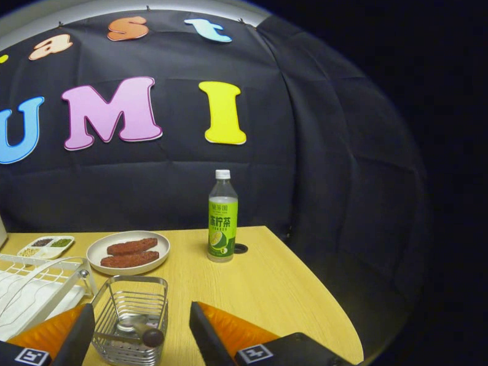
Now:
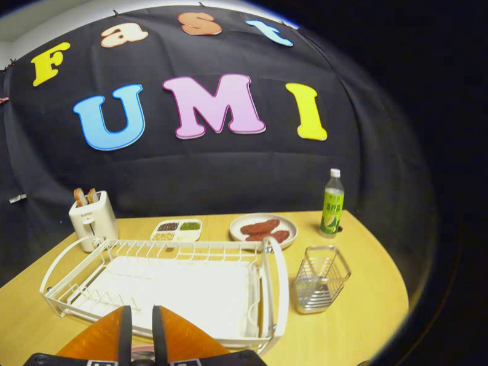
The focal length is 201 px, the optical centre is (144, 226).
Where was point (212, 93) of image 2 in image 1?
[108, 99]
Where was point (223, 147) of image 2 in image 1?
[115, 158]
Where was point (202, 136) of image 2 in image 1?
[90, 147]
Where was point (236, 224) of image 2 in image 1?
[104, 243]
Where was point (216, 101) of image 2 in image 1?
[109, 108]
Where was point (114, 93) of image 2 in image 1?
[20, 106]
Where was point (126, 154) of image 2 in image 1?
[23, 167]
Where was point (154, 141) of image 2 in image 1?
[46, 154]
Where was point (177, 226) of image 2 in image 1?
[49, 242]
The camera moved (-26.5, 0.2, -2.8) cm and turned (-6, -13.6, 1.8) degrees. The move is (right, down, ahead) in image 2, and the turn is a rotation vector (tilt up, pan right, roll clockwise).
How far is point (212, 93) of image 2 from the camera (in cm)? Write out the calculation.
Match in image 1: (108, 99)
Lens distortion: too large to triangulate
Depth by eye ≈ 54.6 cm
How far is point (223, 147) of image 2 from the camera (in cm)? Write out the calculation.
Match in image 1: (115, 158)
Lens distortion: too large to triangulate
Depth by eye ≈ 64.2 cm
